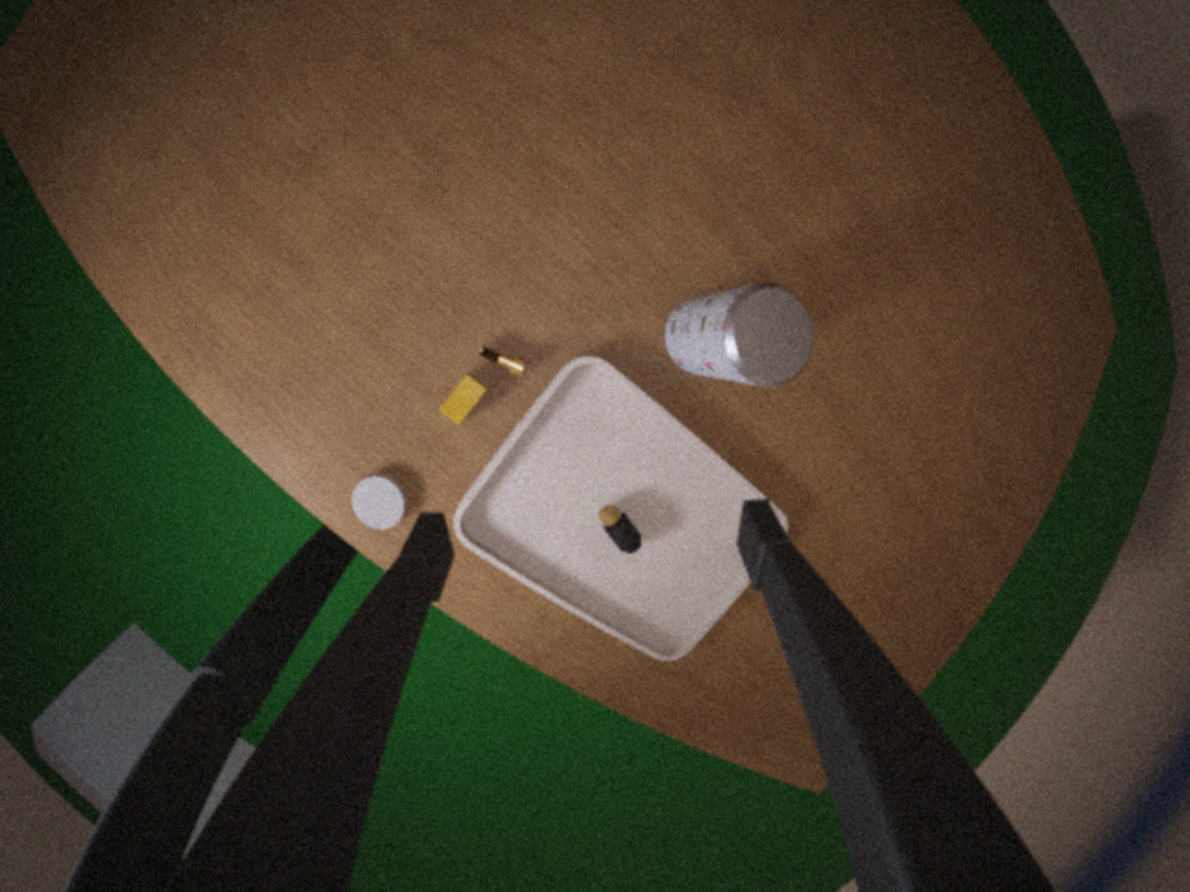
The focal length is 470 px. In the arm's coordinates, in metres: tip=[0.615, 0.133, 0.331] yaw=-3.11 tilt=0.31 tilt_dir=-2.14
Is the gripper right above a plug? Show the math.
Plug: at (620, 528)
Where the gripper would land: (541, 411)
Error right in the picture ≈ 0.056 m
Error up in the picture ≈ -0.098 m
Picture right, in the arm's axes = (cos(yaw), sin(yaw)) = (cos(-3.11), sin(-3.11)) = (-1.000, -0.032)
Picture up, in the arm's axes = (-sin(yaw), cos(yaw)) = (0.032, -1.000)
Move = error right × picture right + error up × picture up = 0.056 × (-1.000, -0.032) + (-0.098) × (0.032, -1.000) = (-0.059, 0.096) m
Goal = tip + move = (0.615, 0.133) + (-0.059, 0.096) = (0.556, 0.229) m
Length of the move = √((-0.059)² + 0.096²) = 0.113 m
Lined up (within 0.02 m)? 0.113 ≥ 0.02, so no
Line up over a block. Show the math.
Block: at (463, 398)
Where the gripper would land: (541, 411)
Error right in the picture ≈ -0.058 m
Error up in the picture ≈ 0.017 m
Picture right, in the arm's axes = (cos(yaw), sin(yaw)) = (cos(-3.11), sin(-3.11)) = (-1.000, -0.032)
Picture up, in the arm's axes = (-sin(yaw), cos(yaw)) = (0.032, -1.000)
Move = error right × picture right + error up × picture up = -0.058 × (-1.000, -0.032) + 0.017 × (0.032, -1.000) = (0.059, -0.015) m
Goal = tip + move = (0.615, 0.133) + (0.059, -0.015) = (0.674, 0.118) m
Length of the move = √(0.059² + (-0.015)²) = 0.061 m
Already lined up (within 0.02 m)? 0.061 ≥ 0.02, so no
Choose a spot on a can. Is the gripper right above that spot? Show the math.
Can: at (742, 335)
Where the gripper would land: (541, 411)
Error right in the picture ≈ 0.114 m
Error up in the picture ≈ 0.054 m
Picture right, in the arm's axes = (cos(yaw), sin(yaw)) = (cos(-3.11), sin(-3.11)) = (-1.000, -0.032)
Picture up, in the arm's axes = (-sin(yaw), cos(yaw)) = (0.032, -1.000)
Move = error right × picture right + error up × picture up = 0.114 × (-1.000, -0.032) + 0.054 × (0.032, -1.000) = (-0.112, -0.058) m
Goal = tip + move = (0.615, 0.133) + (-0.112, -0.058) = (0.503, 0.075) m
Length of the move = √((-0.112)² + (-0.058)²) = 0.126 m
Lined up (within 0.02 m)? 0.126 ≥ 0.02, so no
